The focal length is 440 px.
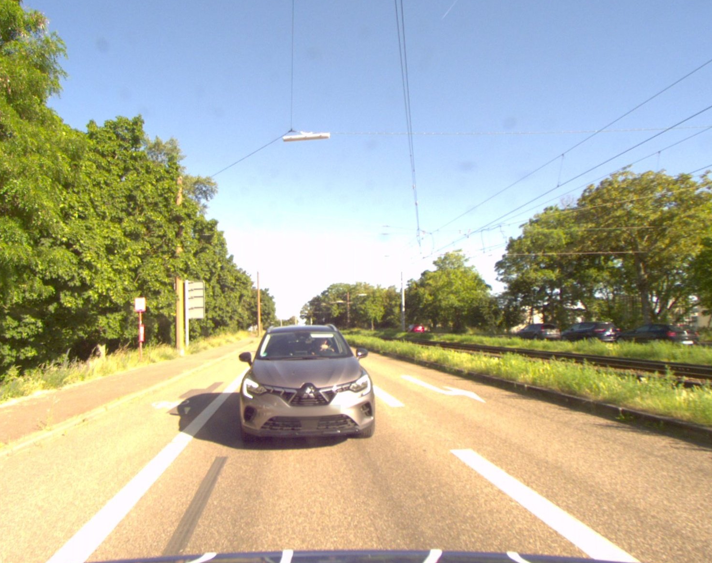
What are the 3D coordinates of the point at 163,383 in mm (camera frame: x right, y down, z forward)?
(-5946, 3106, 12390)

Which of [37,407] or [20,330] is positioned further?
[20,330]

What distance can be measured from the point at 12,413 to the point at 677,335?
29995mm

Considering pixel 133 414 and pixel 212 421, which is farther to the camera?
pixel 133 414

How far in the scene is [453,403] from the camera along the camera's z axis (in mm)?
9221

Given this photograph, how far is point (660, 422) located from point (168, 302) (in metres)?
21.0

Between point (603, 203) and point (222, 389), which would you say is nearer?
point (222, 389)

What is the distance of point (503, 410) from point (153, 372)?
12.9 metres

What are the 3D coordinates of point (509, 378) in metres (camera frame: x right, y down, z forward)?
(3.49, 2.35, 10.83)

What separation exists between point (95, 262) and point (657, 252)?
37.5 metres

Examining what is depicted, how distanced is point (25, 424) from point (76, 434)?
1.30 metres

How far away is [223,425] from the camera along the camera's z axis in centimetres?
720

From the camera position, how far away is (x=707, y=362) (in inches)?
607

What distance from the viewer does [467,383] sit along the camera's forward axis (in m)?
12.2

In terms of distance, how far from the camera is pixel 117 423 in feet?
24.5

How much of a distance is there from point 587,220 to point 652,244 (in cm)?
513

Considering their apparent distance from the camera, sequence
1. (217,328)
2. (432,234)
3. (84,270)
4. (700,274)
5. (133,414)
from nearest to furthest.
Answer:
(133,414), (84,270), (432,234), (700,274), (217,328)

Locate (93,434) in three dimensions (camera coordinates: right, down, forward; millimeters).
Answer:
(-4467, 2568, 6577)

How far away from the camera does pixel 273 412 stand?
4968 millimetres

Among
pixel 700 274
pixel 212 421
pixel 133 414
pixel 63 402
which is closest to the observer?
pixel 212 421

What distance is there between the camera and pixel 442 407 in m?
8.76

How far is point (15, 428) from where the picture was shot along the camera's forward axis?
6.49 metres

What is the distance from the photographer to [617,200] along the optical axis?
34643mm
